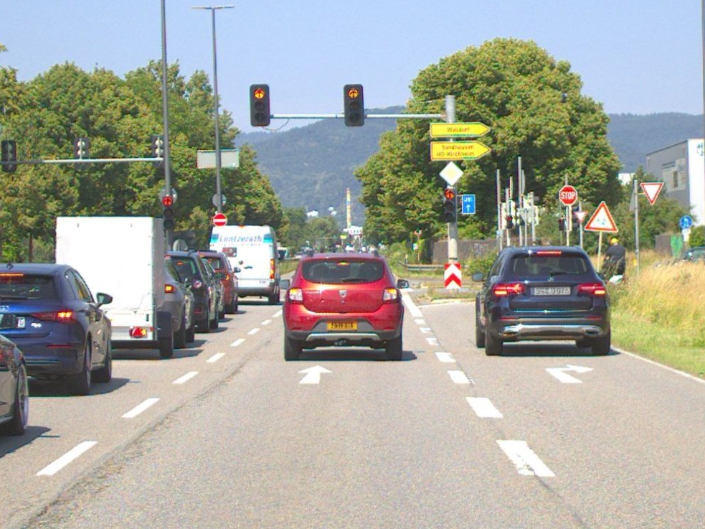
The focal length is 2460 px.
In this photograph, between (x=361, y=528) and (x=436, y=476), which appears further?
(x=436, y=476)

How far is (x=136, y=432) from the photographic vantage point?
21.0 metres

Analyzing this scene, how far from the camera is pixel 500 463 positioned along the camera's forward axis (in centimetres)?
1792

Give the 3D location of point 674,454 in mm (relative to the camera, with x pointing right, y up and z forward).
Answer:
(2450, -1436, 18619)

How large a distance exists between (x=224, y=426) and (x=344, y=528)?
27.2ft

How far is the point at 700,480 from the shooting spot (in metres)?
16.7

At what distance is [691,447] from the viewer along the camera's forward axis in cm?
1936

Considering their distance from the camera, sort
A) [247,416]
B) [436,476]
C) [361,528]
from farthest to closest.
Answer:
[247,416]
[436,476]
[361,528]

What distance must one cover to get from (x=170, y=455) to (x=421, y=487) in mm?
3108

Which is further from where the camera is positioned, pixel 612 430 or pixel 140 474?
pixel 612 430

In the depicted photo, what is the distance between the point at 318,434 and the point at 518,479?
397 centimetres

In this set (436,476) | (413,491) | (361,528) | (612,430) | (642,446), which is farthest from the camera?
(612,430)

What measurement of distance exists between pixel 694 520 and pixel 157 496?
11.6 ft

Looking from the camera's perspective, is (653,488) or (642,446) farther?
(642,446)

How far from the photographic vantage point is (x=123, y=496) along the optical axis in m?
15.6

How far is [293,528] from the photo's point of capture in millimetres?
13724

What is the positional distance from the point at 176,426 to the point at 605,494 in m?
7.06

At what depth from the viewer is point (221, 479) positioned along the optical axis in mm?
16744

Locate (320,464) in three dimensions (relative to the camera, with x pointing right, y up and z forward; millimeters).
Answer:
(-231, -1443, 17912)

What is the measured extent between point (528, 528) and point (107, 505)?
2.84m

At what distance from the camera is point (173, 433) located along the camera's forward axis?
2099 cm

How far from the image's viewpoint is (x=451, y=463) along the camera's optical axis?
18.0 metres

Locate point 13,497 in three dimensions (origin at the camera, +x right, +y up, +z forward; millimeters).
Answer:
(-2153, -1466, 15607)
